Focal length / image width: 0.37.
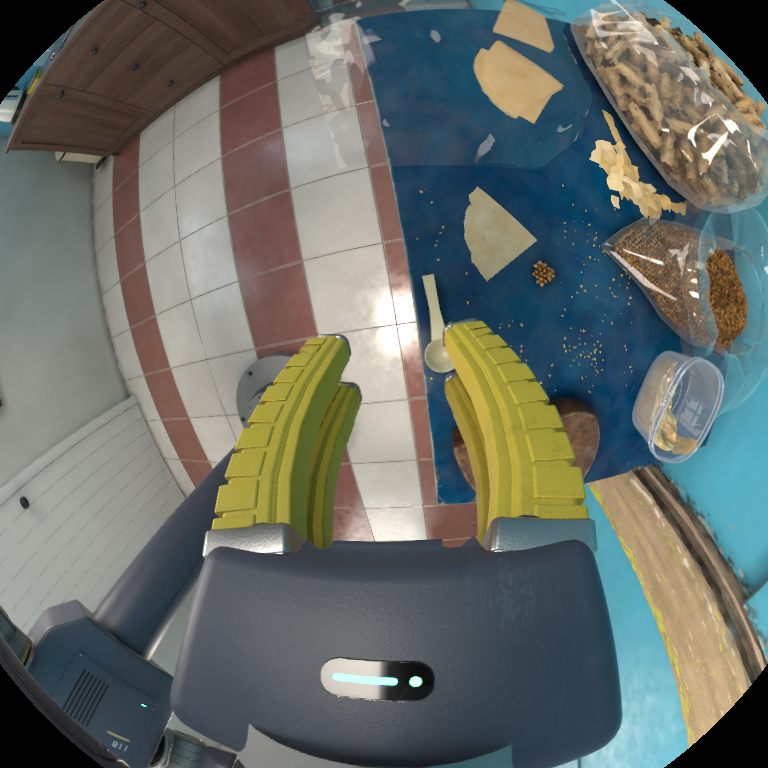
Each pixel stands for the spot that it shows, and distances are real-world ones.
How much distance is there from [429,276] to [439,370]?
85 millimetres

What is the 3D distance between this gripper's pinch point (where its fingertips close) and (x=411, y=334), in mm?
883

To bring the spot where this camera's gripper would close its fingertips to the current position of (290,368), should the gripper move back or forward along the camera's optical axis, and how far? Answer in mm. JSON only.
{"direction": "back", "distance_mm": 27}

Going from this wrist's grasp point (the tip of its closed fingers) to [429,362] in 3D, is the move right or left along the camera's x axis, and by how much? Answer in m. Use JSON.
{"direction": "right", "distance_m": 0.033}

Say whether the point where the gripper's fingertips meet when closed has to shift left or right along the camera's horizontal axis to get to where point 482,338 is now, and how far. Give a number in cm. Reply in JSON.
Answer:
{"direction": "right", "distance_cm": 3.4}

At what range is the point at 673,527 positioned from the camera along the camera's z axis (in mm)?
307

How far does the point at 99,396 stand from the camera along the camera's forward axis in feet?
3.730

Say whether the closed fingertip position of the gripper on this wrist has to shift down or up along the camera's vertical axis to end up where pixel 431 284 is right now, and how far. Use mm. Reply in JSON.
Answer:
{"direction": "up", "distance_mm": 78}

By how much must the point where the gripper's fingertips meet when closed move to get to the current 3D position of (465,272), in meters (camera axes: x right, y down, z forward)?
(0.063, -0.089, 0.082)

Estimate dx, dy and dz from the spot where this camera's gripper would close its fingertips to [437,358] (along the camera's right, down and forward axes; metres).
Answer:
(0.041, -0.016, 0.113)

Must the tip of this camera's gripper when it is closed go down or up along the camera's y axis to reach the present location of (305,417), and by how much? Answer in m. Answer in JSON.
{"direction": "down", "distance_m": 0.019}

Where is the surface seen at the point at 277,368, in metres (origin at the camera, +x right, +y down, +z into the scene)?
(-0.421, -0.061, 1.080)

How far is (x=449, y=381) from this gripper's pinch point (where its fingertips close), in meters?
0.027

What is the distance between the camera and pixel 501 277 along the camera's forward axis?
8.85 inches

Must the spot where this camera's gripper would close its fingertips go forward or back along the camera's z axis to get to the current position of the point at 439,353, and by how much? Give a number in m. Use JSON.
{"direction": "forward", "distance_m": 0.111}

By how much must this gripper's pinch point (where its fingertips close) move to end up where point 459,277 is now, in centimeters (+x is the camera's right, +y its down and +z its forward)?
(5.8, -8.5, 8.4)

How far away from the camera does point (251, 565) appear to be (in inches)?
1.90

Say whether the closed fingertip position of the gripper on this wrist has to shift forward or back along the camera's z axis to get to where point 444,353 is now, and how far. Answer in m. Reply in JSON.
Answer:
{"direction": "forward", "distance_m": 0.111}
